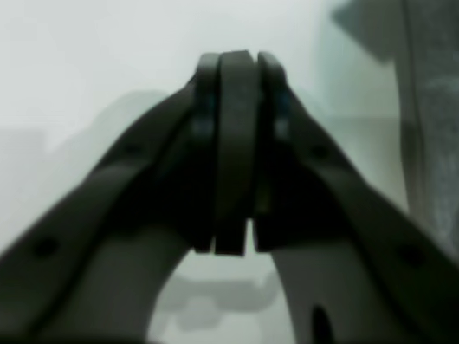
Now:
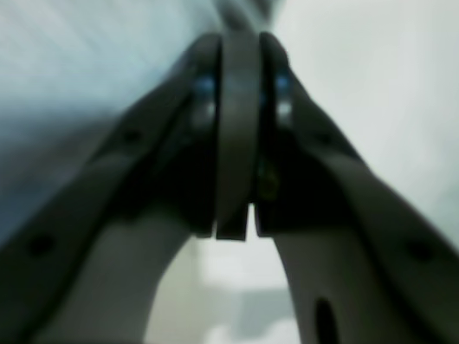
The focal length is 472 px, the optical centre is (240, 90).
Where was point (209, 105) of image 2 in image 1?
on the gripper
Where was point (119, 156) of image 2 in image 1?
on the gripper
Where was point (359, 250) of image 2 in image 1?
on the gripper
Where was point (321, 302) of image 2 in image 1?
on the gripper
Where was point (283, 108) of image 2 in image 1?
on the gripper
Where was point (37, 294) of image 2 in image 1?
on the gripper
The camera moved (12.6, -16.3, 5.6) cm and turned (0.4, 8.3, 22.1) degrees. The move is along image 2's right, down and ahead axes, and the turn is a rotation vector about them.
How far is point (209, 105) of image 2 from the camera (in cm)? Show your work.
Match in image 1: it moves with the camera, so can't triangulate
Estimated depth ≈ 9.6 cm
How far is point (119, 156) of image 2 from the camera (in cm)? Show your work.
Match in image 1: it moves with the camera, so can't triangulate
Estimated depth ≈ 8.2 cm
